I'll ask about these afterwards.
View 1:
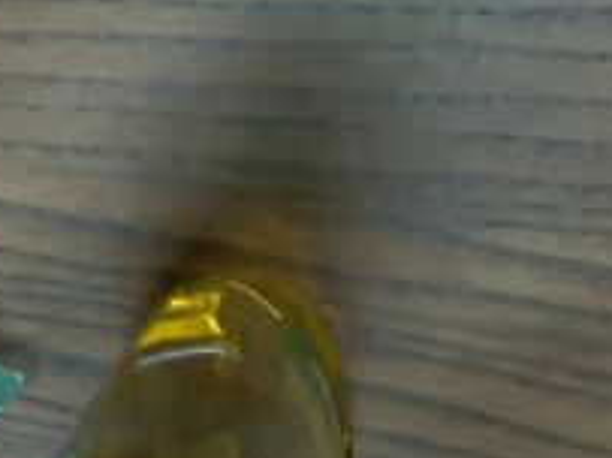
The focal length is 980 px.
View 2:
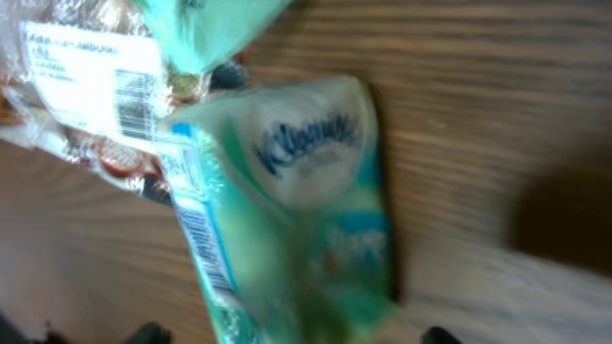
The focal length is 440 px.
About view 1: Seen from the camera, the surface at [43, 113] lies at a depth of 20.1 cm.
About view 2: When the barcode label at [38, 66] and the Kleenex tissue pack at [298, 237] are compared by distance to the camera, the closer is the Kleenex tissue pack.
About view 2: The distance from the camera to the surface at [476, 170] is 10.6 cm.
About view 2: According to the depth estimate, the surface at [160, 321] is 24.7 cm from the camera.
